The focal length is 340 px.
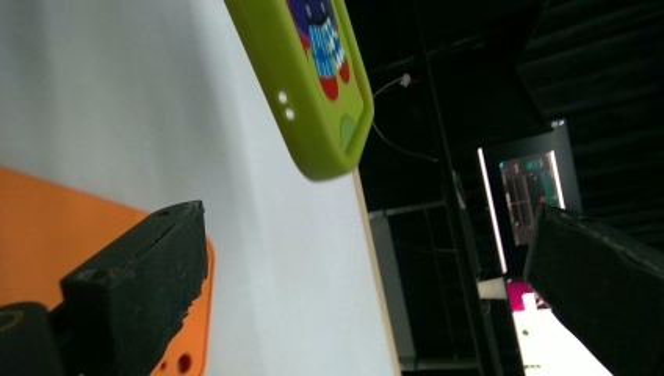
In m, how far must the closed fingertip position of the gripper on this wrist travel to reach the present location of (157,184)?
0.104

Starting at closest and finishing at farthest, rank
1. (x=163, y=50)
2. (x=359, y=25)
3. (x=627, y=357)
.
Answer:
1. (x=627, y=357)
2. (x=163, y=50)
3. (x=359, y=25)

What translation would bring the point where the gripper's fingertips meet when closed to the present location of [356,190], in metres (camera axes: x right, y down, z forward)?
(0.023, -0.003, 0.326)

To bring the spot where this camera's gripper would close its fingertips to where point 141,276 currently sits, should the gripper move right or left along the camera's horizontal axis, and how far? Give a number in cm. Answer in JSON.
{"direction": "left", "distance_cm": 4.2}

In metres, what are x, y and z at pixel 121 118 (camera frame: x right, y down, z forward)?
(-0.093, -0.031, 0.150)

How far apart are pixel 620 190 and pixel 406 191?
3.032ft

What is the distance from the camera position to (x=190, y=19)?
20.6cm

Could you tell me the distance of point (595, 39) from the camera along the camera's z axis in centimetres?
147.4

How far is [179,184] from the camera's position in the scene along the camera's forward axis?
0.568 feet

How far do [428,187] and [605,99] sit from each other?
0.841m

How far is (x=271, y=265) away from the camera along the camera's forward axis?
0.235 metres

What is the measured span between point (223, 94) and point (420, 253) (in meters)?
1.638

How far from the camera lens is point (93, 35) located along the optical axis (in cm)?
14.6

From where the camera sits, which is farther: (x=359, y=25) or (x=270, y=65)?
(x=359, y=25)

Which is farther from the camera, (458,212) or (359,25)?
(359,25)

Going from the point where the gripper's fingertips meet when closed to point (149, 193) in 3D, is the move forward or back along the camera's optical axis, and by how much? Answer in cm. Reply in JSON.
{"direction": "forward", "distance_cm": 4.4}

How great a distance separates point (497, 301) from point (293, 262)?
1.506 m

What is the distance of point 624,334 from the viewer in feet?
0.211

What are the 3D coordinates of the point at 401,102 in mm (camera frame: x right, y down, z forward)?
(332, -404, 1615)

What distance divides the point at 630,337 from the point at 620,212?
1.883m

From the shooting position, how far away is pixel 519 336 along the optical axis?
147.1cm

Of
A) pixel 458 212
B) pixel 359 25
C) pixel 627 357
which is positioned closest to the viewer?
pixel 627 357

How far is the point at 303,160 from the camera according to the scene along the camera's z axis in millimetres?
98

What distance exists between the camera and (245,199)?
8.75 inches

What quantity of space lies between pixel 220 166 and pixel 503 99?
4.831ft

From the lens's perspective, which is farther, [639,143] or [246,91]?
[639,143]

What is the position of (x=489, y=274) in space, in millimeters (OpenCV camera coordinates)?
(727, 402, 1565)
